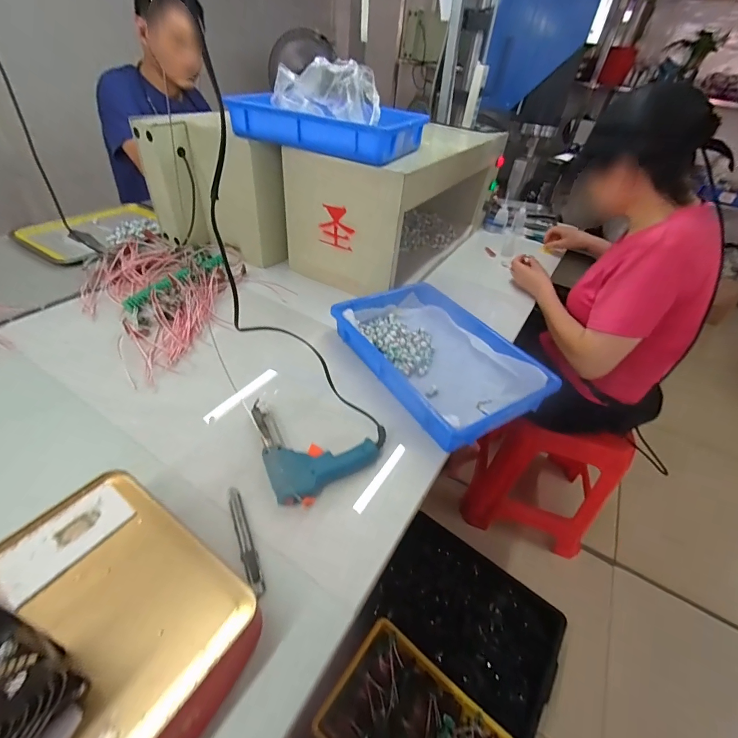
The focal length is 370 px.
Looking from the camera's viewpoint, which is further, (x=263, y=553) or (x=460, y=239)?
(x=460, y=239)

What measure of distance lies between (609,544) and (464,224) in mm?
1171

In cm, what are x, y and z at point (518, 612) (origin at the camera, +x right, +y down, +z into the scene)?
(40.8, 66.6, 100.8)

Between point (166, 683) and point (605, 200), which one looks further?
point (605, 200)

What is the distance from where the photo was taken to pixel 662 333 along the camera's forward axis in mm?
754

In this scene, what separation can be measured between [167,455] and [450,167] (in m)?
0.781

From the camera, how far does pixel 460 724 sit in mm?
768

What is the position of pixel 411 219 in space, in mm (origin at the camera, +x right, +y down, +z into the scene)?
(135, -475, 1170)

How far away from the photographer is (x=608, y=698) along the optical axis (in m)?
0.959

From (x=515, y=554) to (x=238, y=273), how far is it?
1194 millimetres

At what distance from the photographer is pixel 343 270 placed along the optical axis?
0.931 metres

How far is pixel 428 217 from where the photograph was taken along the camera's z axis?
3.865 feet

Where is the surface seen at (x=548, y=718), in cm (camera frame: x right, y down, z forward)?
(45.3, 88.1, 93.0)

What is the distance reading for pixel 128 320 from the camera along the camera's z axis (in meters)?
0.680

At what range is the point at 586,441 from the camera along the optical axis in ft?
3.154

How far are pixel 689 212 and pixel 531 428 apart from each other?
593mm

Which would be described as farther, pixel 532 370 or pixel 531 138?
pixel 531 138

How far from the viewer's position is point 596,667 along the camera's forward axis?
100.6cm

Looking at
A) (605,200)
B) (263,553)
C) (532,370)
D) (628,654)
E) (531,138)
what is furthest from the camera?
(531,138)

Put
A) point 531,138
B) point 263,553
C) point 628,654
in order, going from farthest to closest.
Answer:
point 531,138
point 628,654
point 263,553

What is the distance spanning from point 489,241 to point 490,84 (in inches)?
23.01

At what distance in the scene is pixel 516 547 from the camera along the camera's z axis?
1218 millimetres

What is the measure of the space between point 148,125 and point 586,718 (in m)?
1.725
